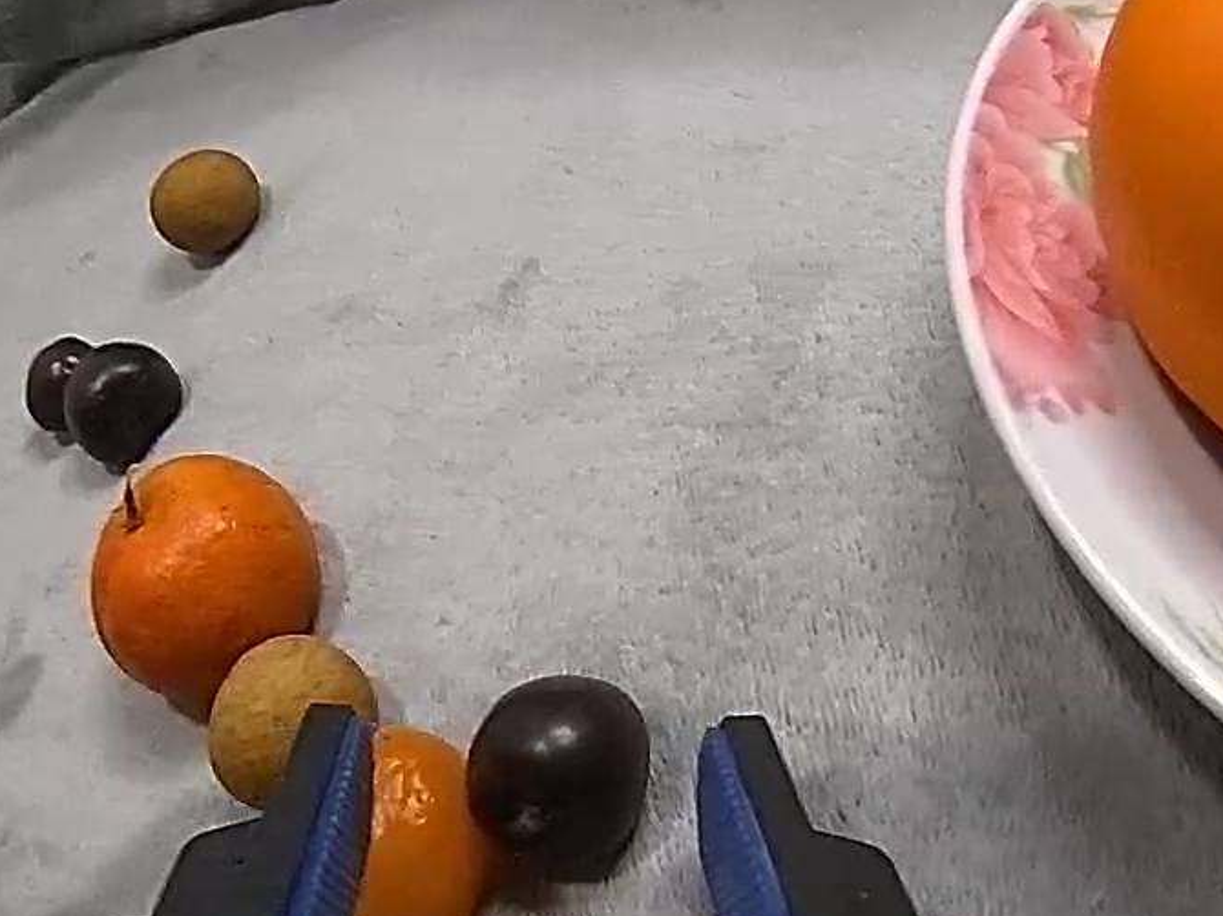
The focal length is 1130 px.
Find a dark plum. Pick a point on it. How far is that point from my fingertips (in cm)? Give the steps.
Where the fingertips would meet: pixel (531, 768), depth ≈ 12.9 cm
Dark plum: pixel (557, 765), depth ≈ 12.9 cm
Ahead = object depth - fingertip depth = 12.9 - 12.9 = 0.0 cm
Right of the fingertips ≈ 0.3 cm
Down from the fingertips ≈ 0.0 cm
Distance = √(ahead² + right² + down²) = √(0.0² + 0.3² + 0.0²) = 0.3 cm
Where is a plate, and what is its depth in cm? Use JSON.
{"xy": [1103, 471], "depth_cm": 10.8}
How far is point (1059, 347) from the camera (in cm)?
12.1
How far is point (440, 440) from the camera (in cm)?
19.7
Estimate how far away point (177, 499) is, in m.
0.174
